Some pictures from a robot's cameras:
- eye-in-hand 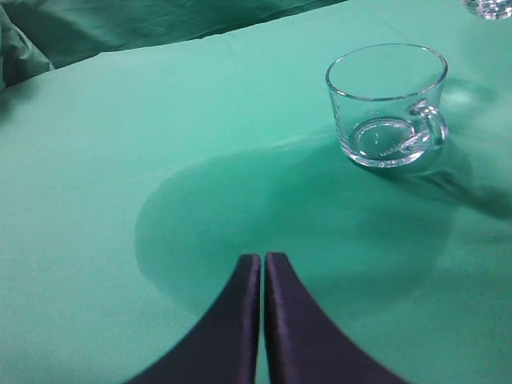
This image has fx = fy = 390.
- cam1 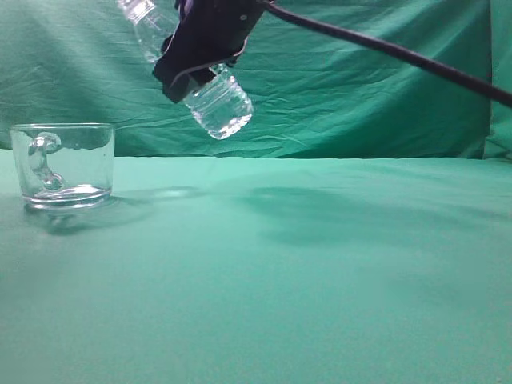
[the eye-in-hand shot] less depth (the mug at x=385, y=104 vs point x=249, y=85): The mug at x=385, y=104
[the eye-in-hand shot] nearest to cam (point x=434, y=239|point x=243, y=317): Point x=243, y=317
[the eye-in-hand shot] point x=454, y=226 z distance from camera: 11.1 in
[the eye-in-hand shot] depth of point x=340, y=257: 11.1 in
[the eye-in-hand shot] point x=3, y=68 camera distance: 23.0 in
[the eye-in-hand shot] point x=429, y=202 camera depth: 11.9 in
